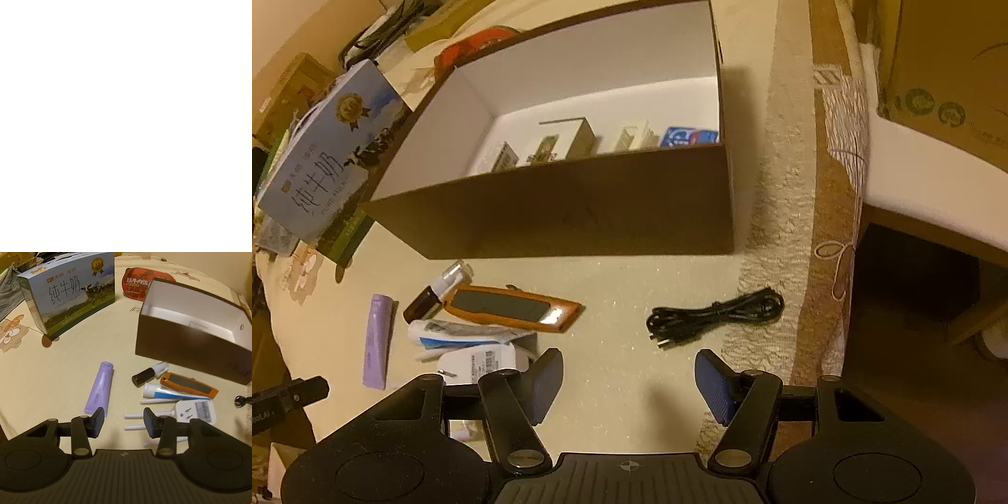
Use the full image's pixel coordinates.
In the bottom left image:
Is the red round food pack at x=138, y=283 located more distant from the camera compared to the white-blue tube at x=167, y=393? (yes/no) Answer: Yes
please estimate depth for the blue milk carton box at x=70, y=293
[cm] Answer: In camera coordinates, the blue milk carton box at x=70, y=293 has a depth of 32 centimeters.
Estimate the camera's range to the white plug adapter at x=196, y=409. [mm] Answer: The white plug adapter at x=196, y=409 sits 251 millimeters from the camera.
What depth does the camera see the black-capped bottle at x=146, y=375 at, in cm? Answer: The black-capped bottle at x=146, y=375 is at a depth of 30 centimeters.
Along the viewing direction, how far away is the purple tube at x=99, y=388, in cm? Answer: In camera coordinates, the purple tube at x=99, y=388 has a depth of 29 centimeters.
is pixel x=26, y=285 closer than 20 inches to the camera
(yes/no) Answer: Yes
